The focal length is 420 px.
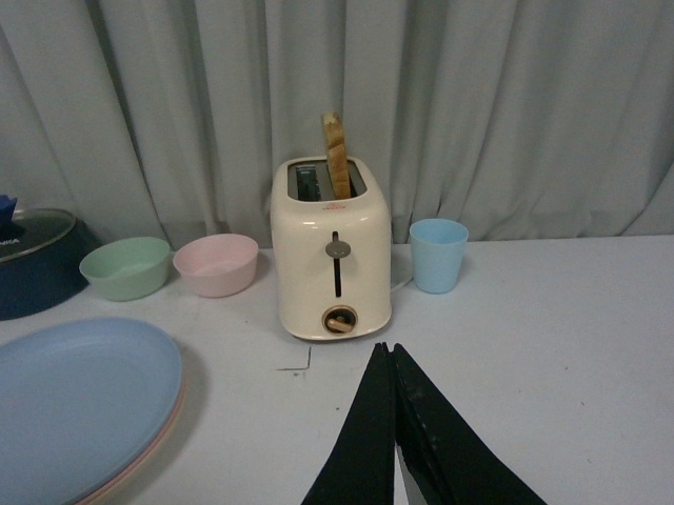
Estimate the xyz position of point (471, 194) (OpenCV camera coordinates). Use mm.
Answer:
(200, -95, 626)

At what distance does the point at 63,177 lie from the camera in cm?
60.0

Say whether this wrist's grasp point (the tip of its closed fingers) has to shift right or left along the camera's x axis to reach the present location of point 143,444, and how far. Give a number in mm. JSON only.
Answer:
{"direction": "left", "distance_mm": 160}

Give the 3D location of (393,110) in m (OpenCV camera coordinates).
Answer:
(0.072, -0.189, 0.538)

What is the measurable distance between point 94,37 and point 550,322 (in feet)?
2.149

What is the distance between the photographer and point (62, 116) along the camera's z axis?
540 mm

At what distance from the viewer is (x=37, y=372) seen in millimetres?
453

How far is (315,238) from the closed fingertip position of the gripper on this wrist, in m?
0.321

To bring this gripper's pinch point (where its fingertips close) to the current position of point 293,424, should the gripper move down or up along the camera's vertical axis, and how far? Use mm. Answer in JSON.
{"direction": "down", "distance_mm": 134}

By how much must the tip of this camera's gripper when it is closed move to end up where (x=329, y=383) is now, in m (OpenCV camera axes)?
(-0.017, 0.108, 0.335)

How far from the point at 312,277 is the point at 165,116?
0.316 meters

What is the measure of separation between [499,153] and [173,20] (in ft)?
1.491

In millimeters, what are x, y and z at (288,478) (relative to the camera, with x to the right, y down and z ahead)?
(-41, 184, 347)

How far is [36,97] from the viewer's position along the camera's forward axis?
525 millimetres

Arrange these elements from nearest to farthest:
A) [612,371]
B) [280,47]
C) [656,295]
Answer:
[612,371] → [280,47] → [656,295]

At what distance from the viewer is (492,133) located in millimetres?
575

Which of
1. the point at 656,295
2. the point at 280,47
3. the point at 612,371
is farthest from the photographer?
the point at 656,295

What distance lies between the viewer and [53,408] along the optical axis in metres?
0.413

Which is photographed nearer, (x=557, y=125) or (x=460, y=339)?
(x=460, y=339)

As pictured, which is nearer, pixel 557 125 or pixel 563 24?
pixel 563 24

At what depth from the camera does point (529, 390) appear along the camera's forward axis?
0.426 metres

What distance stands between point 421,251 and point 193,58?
1.246ft

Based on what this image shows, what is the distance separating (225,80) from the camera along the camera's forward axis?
0.521 meters

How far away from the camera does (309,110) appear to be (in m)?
0.550

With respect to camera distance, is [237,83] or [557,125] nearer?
[237,83]

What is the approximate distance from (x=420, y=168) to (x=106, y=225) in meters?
0.480

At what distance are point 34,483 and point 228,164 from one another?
40.9cm
